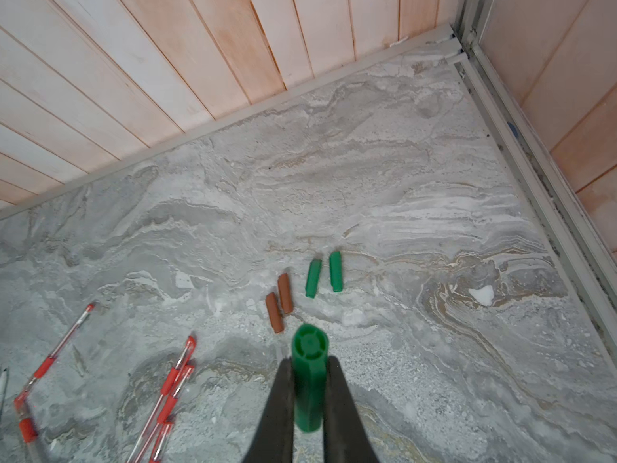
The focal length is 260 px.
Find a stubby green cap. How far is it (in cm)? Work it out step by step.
Position in the image: (308, 349)
Edge pixels: (304, 432), (311, 324)
Size in pixels = sqrt((311 - 304)^2 + (432 - 324)^2) = 108 px
Physical size ≈ 3.6 cm
Distance from the camera = focal length * physical size / size in pixels = 260 * 3.6 / 108 = 8.7 cm
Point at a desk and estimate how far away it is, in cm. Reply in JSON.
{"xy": [417, 185], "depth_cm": 31.3}
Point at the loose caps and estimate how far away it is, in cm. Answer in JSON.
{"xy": [312, 279], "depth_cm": 30.5}
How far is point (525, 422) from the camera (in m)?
0.225
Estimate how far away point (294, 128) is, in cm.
39.0
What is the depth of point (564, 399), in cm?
22.3
